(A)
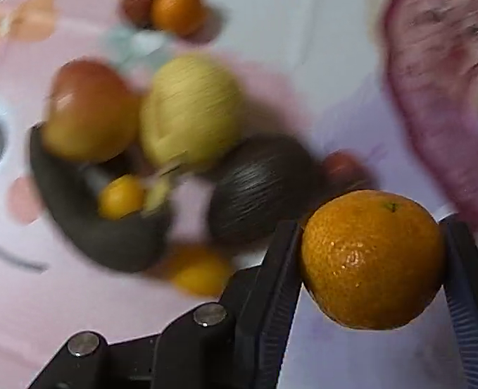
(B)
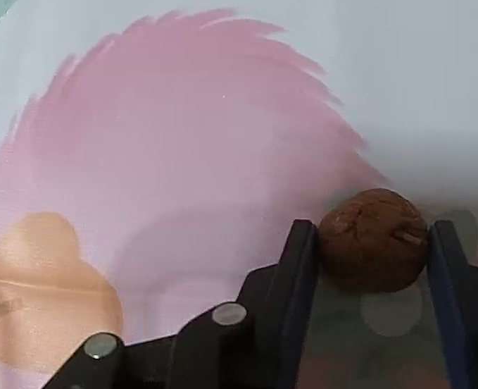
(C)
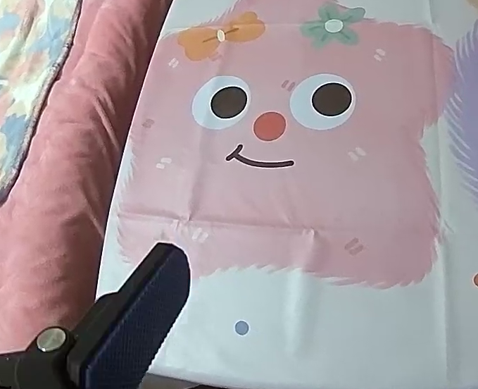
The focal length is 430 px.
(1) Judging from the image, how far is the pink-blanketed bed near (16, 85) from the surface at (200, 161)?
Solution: 553 millimetres
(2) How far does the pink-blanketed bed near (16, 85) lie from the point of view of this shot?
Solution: 773 millimetres
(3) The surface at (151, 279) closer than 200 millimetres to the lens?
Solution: yes
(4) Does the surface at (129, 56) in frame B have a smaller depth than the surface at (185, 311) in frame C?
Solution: yes
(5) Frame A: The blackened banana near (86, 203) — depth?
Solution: 263 millimetres
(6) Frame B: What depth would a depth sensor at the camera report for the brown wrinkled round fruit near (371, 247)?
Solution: 109 millimetres
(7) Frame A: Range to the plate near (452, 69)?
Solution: 307 millimetres
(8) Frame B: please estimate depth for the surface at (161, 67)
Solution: 144 millimetres
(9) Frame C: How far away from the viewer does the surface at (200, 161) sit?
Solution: 451 millimetres
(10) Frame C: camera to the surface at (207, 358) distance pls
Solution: 379 millimetres
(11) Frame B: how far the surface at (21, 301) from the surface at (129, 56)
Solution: 89 millimetres
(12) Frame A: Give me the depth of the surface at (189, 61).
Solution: 236 millimetres
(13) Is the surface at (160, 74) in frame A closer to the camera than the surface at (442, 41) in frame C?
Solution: yes
